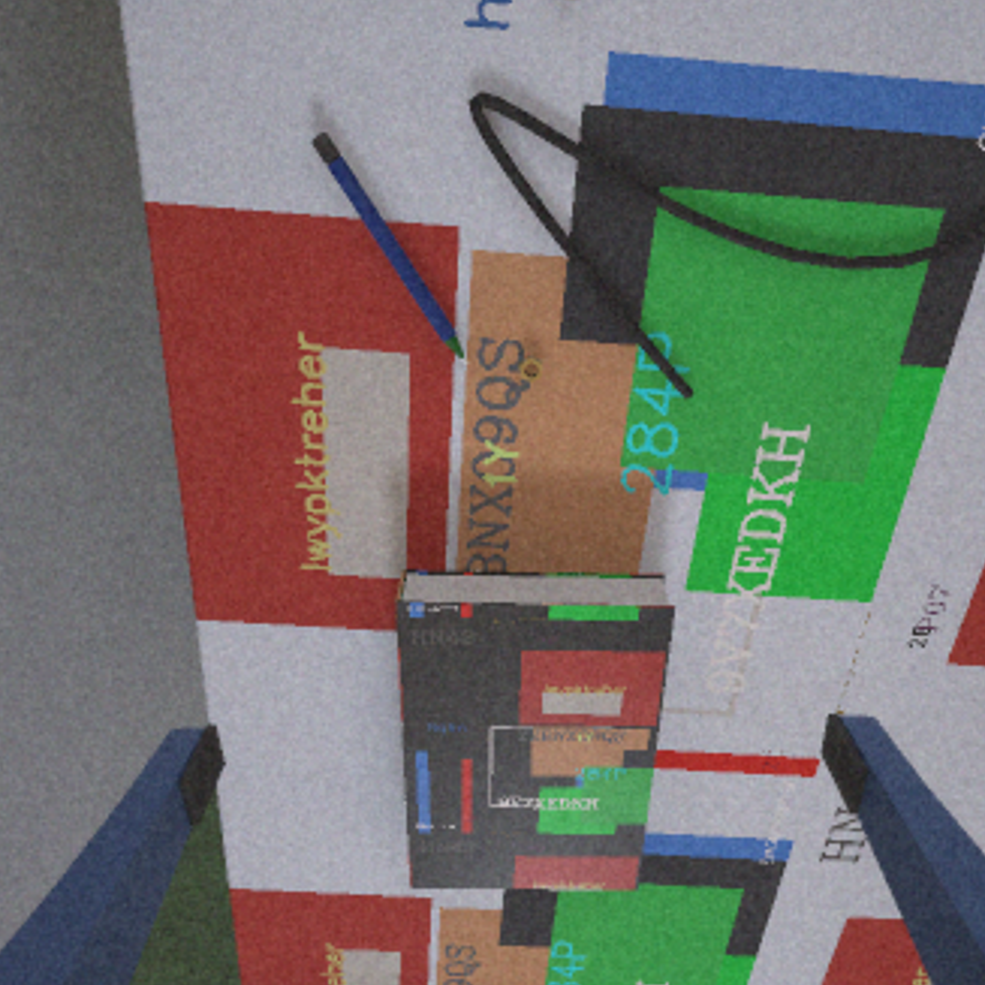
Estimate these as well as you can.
Side of the spot at [724, 61] with respect to the end effector: left or right?
right
Along the gripper's forward direction, how far do the fingertips have left to the pen?
24.7 cm
Say whether the arm needs to shift left or right to align with the pen.
left
How much should the end effector move right or left, up or down, and forward or back to get to the spot at [829, 320]?
right 13.6 cm / up 1.6 cm / forward 25.5 cm
If I'm looking through this camera, how far away is the spot at [603, 49]?
31.7 cm
What lateral offset do the fingertips have to make up to be aligned with the book?
right 0.7 cm
Horizontal alignment with the spot at [603, 49] requires moving which way, left or right?
right
